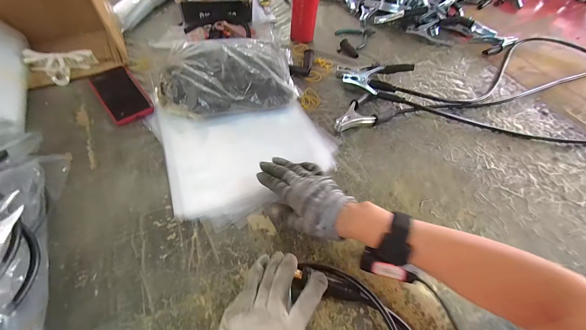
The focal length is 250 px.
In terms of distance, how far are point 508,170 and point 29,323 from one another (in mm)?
755

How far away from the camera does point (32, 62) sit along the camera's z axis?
53.0cm

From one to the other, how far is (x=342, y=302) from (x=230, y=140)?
34.7cm

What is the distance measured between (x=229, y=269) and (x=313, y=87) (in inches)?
16.65

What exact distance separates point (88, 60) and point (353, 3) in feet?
2.41

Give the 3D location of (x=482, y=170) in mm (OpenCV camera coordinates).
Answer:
(361, 10, 482)

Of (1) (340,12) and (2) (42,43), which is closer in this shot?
(2) (42,43)

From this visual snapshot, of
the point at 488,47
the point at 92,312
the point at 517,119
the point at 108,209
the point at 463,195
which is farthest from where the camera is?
the point at 488,47

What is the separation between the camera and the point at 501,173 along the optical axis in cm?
48.3

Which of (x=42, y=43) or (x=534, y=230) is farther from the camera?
(x=42, y=43)

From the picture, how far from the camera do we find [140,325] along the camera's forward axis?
0.31 metres

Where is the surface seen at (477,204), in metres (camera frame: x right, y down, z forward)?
(0.321, 0.068, 0.439)

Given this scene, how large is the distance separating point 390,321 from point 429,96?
1.633 ft

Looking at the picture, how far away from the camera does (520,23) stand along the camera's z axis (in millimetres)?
988

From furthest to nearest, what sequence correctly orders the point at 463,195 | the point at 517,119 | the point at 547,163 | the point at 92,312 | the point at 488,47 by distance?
1. the point at 488,47
2. the point at 517,119
3. the point at 547,163
4. the point at 463,195
5. the point at 92,312

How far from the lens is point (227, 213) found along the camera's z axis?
397mm

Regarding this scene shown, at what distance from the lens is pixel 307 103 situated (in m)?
0.55

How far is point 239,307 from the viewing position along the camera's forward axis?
11.64 inches

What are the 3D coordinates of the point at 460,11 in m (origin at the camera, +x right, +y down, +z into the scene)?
(0.511, -0.468, 0.771)

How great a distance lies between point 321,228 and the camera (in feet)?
1.04

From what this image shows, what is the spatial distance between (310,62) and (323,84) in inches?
2.93

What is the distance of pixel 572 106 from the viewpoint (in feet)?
2.07

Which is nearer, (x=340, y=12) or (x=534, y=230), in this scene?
(x=534, y=230)
